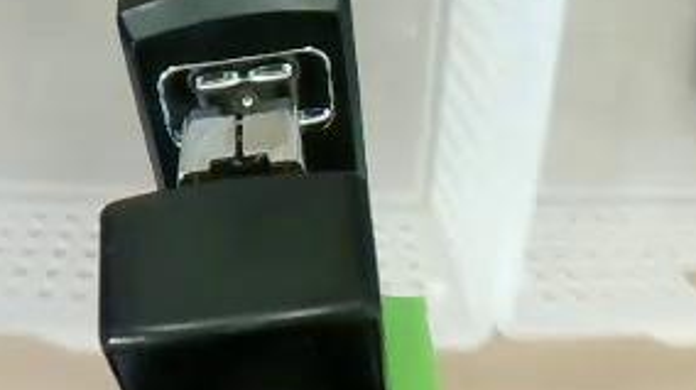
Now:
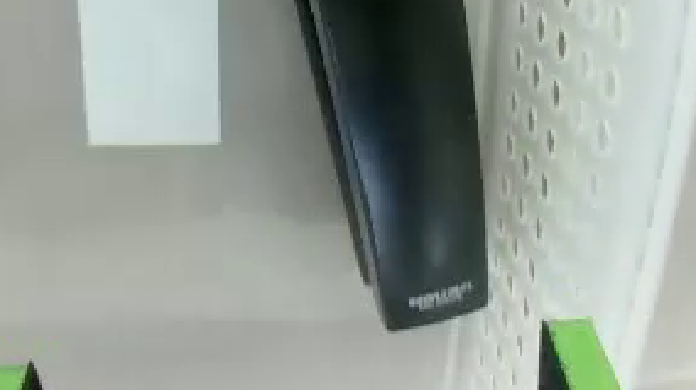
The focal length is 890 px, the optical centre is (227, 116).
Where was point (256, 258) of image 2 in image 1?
hidden
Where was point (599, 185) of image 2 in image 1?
out of view
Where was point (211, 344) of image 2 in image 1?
hidden
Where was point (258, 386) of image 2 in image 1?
hidden
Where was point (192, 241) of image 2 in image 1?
hidden
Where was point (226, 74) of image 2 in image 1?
out of view
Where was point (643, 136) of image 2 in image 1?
out of view
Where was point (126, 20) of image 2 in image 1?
out of view
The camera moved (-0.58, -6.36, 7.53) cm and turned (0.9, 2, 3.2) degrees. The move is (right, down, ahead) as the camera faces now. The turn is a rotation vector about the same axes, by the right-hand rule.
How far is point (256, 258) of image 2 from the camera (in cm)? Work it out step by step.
Same point in image 1: hidden, so can't triangulate
Estimated depth ≈ 25.2 cm
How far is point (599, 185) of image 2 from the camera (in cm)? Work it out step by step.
Same point in image 1: out of view, so can't triangulate
Estimated depth ≈ 17.8 cm
